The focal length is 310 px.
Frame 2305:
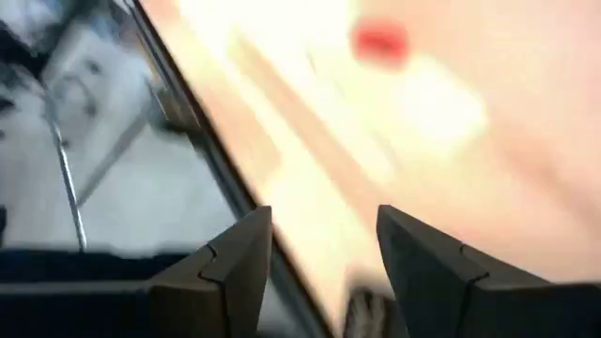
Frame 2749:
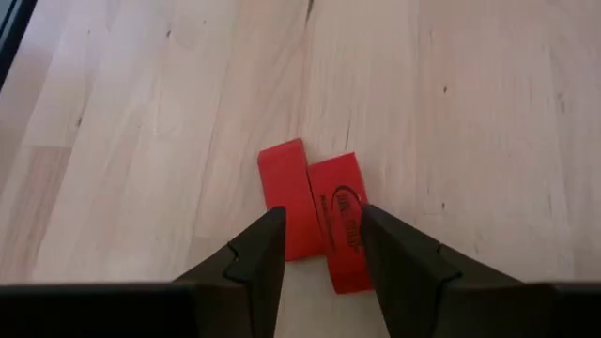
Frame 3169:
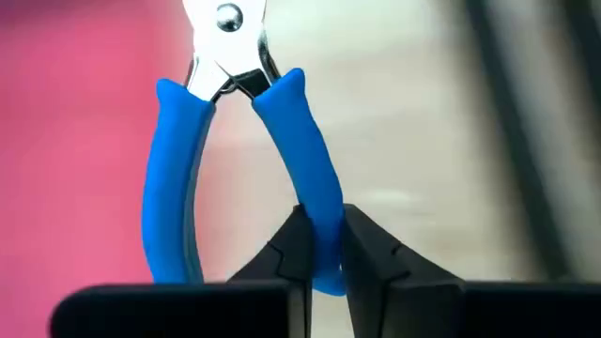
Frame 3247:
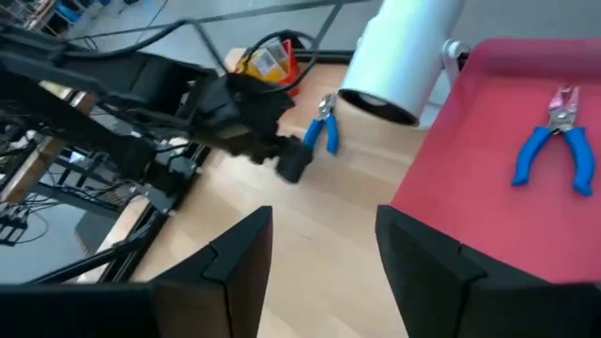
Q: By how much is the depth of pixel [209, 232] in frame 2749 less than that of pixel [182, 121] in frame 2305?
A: 0.191 metres.
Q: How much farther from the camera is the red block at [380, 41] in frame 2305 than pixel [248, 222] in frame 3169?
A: 0.067 metres.
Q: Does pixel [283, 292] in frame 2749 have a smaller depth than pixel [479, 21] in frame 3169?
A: Yep.
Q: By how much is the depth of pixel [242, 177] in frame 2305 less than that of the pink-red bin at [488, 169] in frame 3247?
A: 0.060 metres.
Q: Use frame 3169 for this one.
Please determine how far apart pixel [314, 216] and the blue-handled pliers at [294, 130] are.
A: Around 0.026 metres.
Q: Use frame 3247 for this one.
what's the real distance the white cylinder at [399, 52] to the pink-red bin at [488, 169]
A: Around 0.177 metres.
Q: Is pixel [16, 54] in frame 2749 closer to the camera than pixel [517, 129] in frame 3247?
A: Yep.
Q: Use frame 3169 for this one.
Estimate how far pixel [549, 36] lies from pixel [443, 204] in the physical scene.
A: Around 0.117 metres.
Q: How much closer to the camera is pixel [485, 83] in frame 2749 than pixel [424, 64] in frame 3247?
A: 0.212 metres.
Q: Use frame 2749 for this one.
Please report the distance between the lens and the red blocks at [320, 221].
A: Around 0.115 metres.
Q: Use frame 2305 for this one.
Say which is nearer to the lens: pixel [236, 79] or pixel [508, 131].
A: Pixel [508, 131].
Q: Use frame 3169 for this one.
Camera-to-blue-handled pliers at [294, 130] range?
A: Around 0.088 metres.
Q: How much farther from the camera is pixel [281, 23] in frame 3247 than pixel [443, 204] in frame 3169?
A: 2.291 metres.
